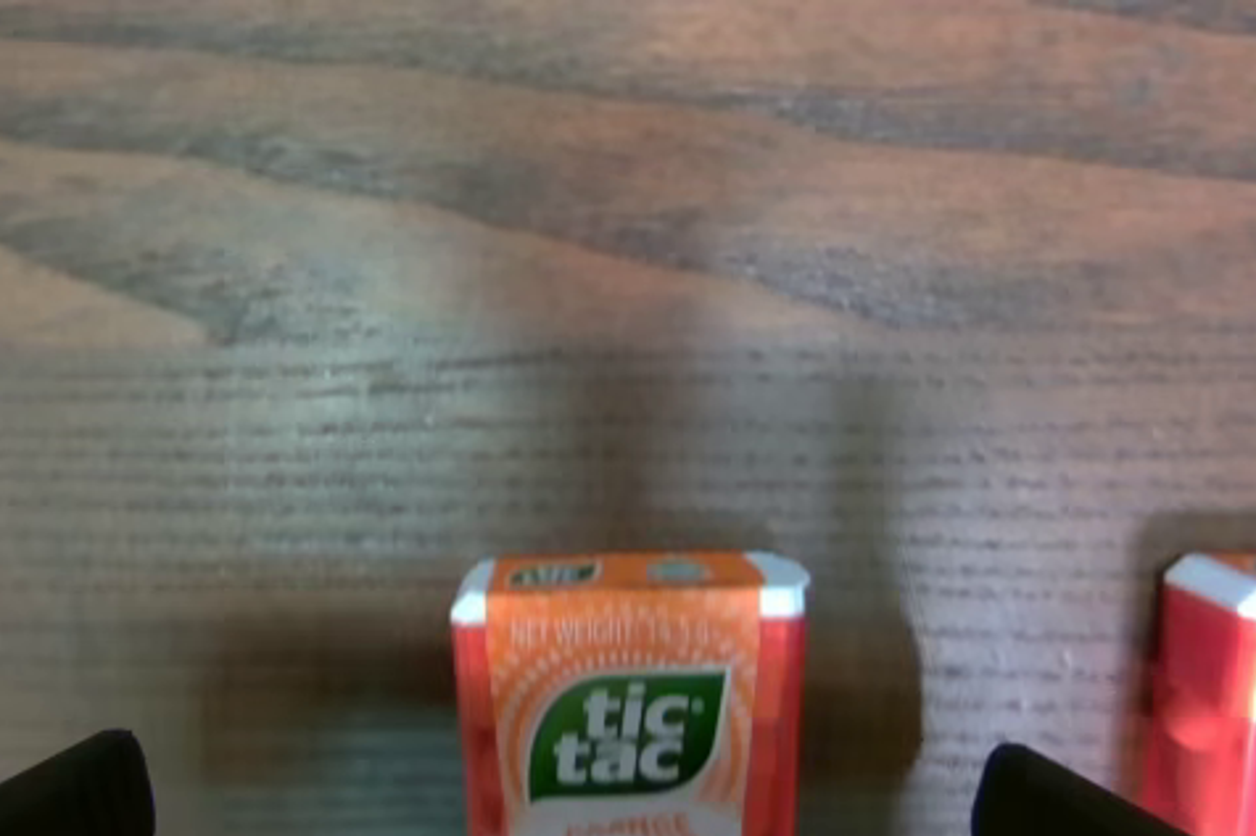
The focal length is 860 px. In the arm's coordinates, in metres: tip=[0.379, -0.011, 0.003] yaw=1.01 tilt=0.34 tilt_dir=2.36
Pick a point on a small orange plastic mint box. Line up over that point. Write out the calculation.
Small orange plastic mint box: pixel (629, 650)
Where the gripper would land: (545, 793)
Gap right in the image ≈ 0.009 m
Gap up in the image ≈ 0.018 m
Image right, in the arm's axes = (cos(yaw), sin(yaw)) = (cos(1.01), sin(1.01)) = (0.532, 0.847)
Image up, in the arm's axes = (-sin(yaw), cos(yaw)) = (-0.847, 0.532)
Move = gap right * image right + gap up * image up = 0.009 * (0.532, 0.847) + 0.018 * (-0.847, 0.532) = (-0.010, 0.017) m
Goal = tip + move = (0.379, -0.011) + (-0.010, 0.017) = (0.369, 0.006) m
Length of the move = sqrt((-0.010)^2 + 0.017^2) = 0.01972 m
Already lined up (within 0.02 m)? 0.01972 < 0.02, so yes
